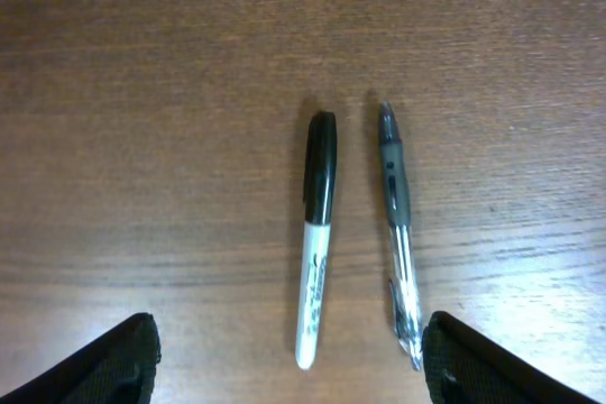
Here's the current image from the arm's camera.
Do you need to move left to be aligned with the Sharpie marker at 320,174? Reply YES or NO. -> NO
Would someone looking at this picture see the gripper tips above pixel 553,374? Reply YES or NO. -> YES.
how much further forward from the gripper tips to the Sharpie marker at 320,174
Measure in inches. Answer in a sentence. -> The forward distance from the fingertips along the tool axis to the Sharpie marker at 320,174 is 3.2 in.
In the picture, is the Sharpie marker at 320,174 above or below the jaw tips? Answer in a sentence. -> In the picture, the Sharpie marker at 320,174 is above the jaw tips.
